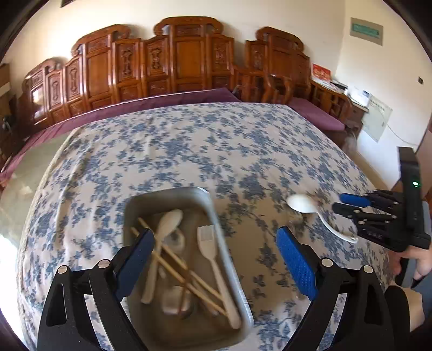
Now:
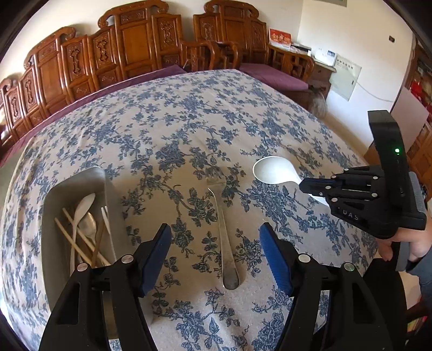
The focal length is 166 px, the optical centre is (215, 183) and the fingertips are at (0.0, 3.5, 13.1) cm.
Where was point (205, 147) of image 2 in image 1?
[279, 184]
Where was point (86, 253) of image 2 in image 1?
[177, 269]
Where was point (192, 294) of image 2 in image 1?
[274, 304]
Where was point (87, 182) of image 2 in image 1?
[178, 198]
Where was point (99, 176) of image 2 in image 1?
[195, 195]
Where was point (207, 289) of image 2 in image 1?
[285, 300]
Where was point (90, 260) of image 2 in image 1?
[183, 278]
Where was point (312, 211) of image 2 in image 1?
[353, 245]
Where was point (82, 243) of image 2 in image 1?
[169, 258]
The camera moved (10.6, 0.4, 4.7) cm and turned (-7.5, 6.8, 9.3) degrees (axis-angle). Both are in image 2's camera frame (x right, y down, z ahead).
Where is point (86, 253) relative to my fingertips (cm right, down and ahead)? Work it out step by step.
Match in image 1: (177, 269)
Lens distortion: too large to triangulate
Estimated depth ≈ 15.6 cm
Right of the camera ≈ -17.1 cm
Down from the camera ≈ 9.2 cm
From the fingertips = (right, down, depth) − fingertips = (-17.1, 9.2, 15.6) − (0.0, 3.5, 13.1) = (-17.1, 5.7, 2.5) cm
Would the fingertips close on that exact spot? no
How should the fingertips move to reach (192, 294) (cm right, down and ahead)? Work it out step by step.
Match in image 1: (274, 304)
Lens distortion: too large to triangulate
Estimated depth ≈ 15.1 cm
Right of the camera ≈ -2.5 cm
Down from the camera ≈ 12.2 cm
From the fingertips = (right, down, depth) − fingertips = (-2.5, 12.2, 15.1) − (0.0, 3.5, 13.1) = (-2.5, 8.7, 2.0) cm
Would the fingertips close on that exact spot? no
